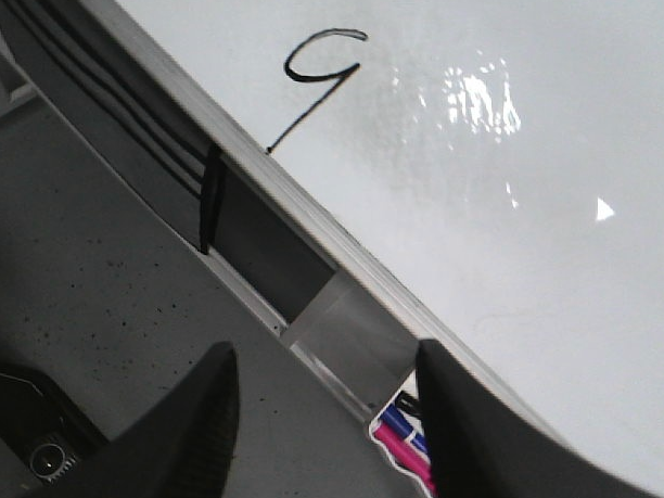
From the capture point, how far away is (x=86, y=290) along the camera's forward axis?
1.109 meters

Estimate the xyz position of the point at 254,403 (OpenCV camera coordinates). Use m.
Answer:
(-0.161, 0.319, 1.113)

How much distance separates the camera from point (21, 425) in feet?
2.824

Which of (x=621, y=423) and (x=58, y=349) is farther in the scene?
(x=58, y=349)

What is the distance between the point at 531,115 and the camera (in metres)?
0.287

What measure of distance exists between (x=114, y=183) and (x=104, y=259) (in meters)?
0.178

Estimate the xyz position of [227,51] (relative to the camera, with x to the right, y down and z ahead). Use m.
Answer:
(-0.067, -0.127, 0.340)

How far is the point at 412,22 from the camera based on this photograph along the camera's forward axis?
11.62 inches

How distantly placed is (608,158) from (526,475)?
0.841ft

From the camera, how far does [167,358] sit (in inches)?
43.35

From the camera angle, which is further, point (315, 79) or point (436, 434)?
point (315, 79)

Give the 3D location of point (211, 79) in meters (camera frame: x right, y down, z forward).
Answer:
(-0.080, -0.112, 0.350)

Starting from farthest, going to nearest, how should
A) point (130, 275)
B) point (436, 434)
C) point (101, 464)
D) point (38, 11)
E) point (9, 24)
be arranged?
1. point (130, 275)
2. point (9, 24)
3. point (38, 11)
4. point (436, 434)
5. point (101, 464)

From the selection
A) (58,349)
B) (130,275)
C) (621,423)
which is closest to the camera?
(621,423)

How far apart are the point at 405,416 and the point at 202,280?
30.83 inches

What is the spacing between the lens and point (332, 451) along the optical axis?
111.8 centimetres

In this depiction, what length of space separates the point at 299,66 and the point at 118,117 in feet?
1.060

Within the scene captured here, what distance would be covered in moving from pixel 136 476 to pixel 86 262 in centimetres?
117.0

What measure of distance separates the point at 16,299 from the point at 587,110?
3.648ft

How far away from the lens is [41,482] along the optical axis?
0.805m

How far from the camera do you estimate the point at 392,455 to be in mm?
467

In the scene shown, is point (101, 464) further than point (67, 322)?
No

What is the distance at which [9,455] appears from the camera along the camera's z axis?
2.607 ft
